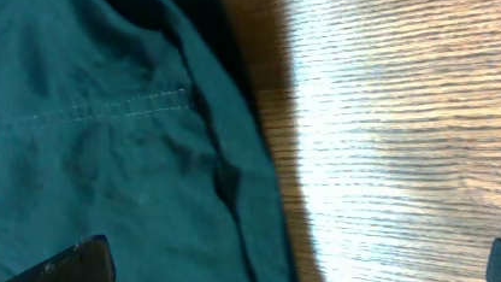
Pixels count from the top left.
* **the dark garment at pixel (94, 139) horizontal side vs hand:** Left
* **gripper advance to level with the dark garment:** 9.8 cm
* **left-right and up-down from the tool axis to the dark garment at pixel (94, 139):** 10.8 cm left, 2.1 cm down
